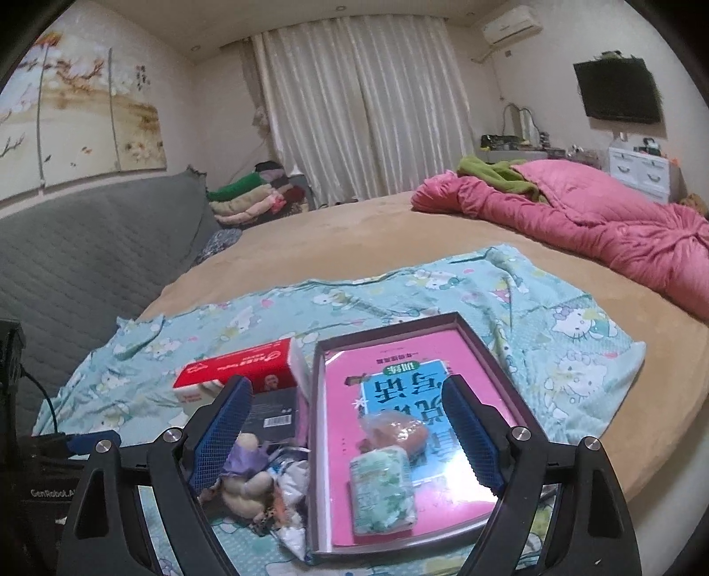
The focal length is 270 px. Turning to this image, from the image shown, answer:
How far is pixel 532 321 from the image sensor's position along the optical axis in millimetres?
365

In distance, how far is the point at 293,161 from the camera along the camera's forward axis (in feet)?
8.315

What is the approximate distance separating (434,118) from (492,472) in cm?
331.4

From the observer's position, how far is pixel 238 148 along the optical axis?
2.404 meters

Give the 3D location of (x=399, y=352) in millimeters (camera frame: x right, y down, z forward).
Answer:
(73, 72, 395)

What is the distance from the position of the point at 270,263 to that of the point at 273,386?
705 millimetres

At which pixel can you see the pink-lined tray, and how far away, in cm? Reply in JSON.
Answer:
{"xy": [316, 443], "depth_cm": 26.8}

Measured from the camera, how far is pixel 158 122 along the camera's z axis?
1.340m

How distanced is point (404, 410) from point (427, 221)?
0.870 metres

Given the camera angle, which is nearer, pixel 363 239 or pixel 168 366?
pixel 168 366

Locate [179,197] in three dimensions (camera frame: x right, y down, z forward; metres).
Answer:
(-1.048, -0.654, 1.361)

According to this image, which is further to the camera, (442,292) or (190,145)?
(190,145)

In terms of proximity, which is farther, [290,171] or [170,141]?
[290,171]

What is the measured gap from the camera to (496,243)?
0.691 metres

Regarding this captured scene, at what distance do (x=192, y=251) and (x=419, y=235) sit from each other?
1.232m

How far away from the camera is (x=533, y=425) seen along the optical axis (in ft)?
0.688

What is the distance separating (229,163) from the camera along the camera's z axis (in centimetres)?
245.6

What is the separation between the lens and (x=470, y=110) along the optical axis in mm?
2390
